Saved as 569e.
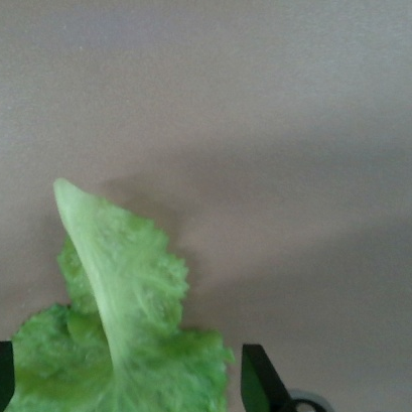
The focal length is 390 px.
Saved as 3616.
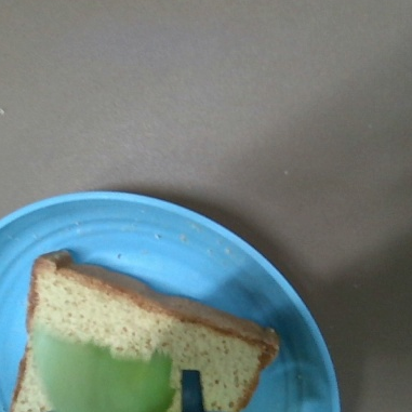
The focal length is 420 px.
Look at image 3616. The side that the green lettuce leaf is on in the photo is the left.
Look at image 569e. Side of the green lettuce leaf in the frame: left.
